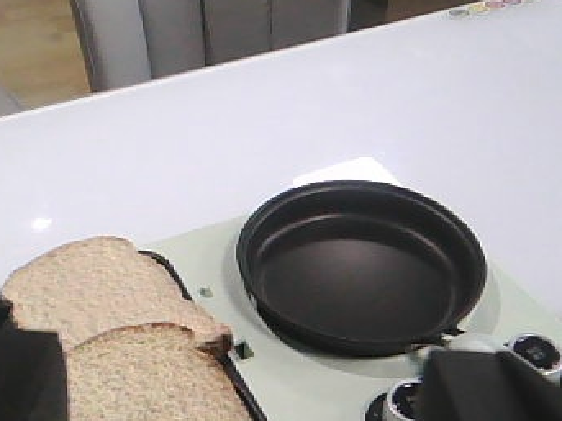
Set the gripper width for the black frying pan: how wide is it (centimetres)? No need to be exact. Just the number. 16
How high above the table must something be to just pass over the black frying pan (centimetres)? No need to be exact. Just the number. 8
